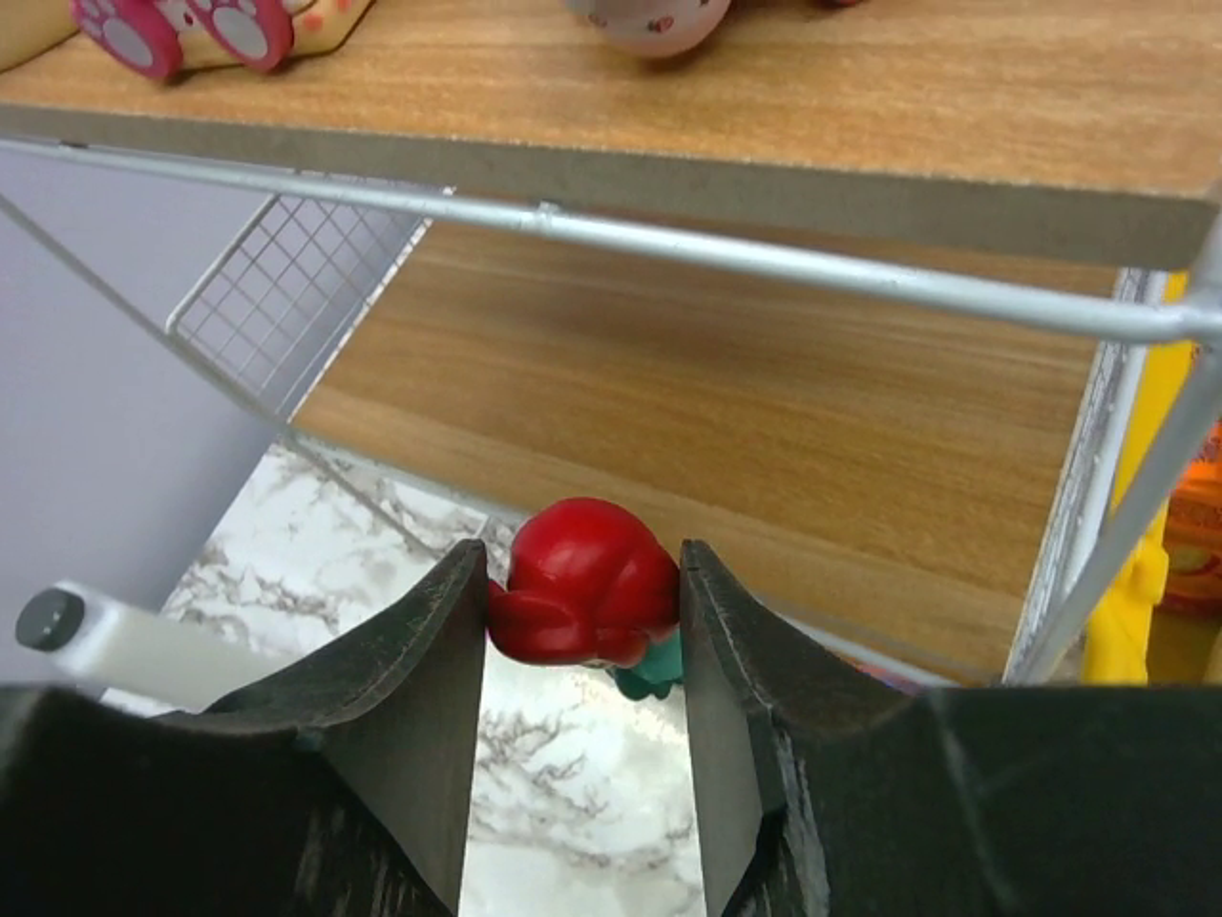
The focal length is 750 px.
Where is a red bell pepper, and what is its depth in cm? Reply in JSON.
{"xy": [592, 593], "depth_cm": 13.4}
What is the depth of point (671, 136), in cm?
8.0
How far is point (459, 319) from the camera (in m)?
0.33
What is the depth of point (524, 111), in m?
0.09
